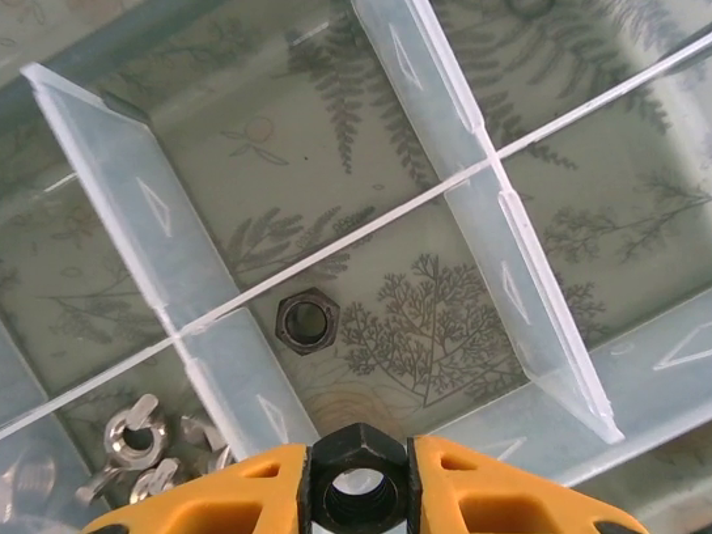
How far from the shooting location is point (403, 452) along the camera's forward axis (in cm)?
9.6

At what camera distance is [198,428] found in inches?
6.40

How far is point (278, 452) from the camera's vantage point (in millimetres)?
85

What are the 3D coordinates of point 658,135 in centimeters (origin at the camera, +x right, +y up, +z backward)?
(9.1, 4.0, -15.6)

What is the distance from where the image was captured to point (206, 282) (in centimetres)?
13.7

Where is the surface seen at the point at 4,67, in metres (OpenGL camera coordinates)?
(-0.111, 0.063, -0.160)

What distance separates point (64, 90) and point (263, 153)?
60 millimetres

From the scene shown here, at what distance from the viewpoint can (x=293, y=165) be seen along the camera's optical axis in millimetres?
159

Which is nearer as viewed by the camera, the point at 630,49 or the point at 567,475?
the point at 567,475

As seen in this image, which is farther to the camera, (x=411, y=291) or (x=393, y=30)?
(x=411, y=291)

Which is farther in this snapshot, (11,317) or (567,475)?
(11,317)

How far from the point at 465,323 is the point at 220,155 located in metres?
0.092

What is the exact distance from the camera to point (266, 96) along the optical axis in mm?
158

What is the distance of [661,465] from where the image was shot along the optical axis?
16.2 cm

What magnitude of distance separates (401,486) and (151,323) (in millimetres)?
105

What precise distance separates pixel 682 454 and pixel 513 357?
0.203 ft

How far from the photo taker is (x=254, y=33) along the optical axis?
15.7 centimetres

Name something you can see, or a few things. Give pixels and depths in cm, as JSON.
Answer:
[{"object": "black hex nut", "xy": [356, 498], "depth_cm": 9.6}]
